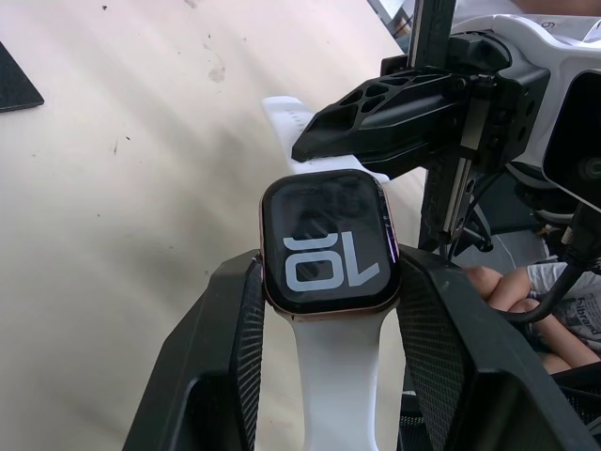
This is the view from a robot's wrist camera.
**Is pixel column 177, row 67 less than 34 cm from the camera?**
yes

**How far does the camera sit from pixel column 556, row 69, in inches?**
about 5.1 in

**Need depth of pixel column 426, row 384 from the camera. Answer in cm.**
about 7.5 cm

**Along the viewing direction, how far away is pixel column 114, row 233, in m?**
about 0.150 m

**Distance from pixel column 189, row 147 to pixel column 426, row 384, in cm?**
about 16.3 cm

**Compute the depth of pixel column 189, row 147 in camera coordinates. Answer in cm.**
about 19.5 cm

